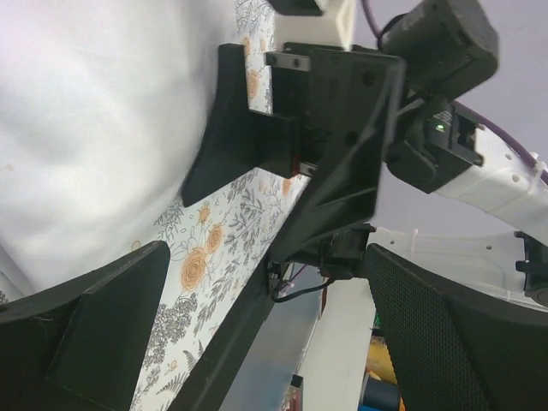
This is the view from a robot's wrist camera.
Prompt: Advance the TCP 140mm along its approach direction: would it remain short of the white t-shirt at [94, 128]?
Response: No.

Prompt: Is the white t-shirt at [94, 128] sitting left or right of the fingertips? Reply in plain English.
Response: With the gripper as reference, the white t-shirt at [94, 128] sits to the left.

